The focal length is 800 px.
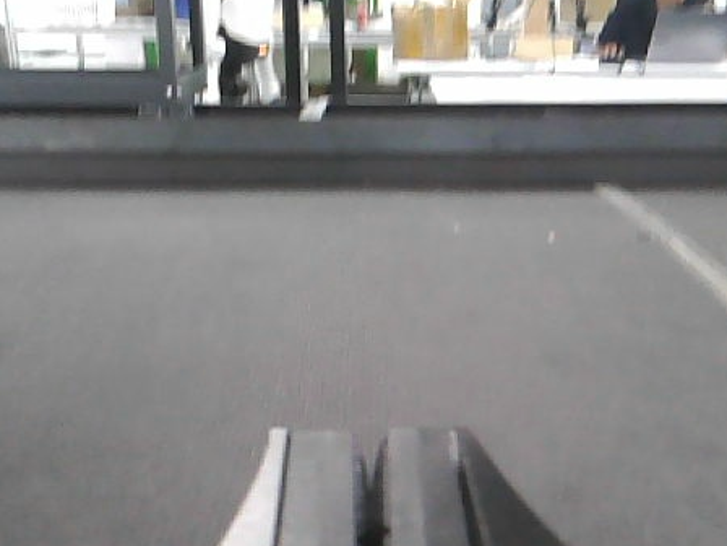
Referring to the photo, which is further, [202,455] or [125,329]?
[125,329]

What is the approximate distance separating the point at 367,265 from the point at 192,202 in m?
0.298

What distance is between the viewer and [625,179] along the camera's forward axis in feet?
3.169

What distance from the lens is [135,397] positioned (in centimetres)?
47.7

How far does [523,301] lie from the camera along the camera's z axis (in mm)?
614

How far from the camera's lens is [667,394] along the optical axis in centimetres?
48.3

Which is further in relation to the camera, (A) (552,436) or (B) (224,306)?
(B) (224,306)

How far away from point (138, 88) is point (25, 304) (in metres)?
1.124

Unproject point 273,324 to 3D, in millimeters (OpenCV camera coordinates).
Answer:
(-65, 37, 579)

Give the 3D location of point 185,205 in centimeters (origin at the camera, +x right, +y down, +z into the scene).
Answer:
(-20.0, -7.6, 90.2)

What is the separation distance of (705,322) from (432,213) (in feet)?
1.096

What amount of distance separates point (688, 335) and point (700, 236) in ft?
0.823

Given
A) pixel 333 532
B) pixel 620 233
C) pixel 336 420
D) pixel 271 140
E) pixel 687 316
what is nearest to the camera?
pixel 333 532

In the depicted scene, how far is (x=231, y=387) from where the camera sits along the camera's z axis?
49.0cm

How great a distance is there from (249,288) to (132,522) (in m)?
0.300

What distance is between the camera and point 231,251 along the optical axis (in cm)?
74.4

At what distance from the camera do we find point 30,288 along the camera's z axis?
657 mm

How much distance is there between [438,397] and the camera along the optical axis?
0.474 m

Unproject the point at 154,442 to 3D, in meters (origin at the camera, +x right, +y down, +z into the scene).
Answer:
(-0.111, 0.090, 0.430)

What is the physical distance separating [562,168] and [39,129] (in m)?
0.641

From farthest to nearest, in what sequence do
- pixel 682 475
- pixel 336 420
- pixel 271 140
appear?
pixel 271 140
pixel 336 420
pixel 682 475

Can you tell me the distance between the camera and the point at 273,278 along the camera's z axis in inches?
26.41

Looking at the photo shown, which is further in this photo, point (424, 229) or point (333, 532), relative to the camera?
point (424, 229)
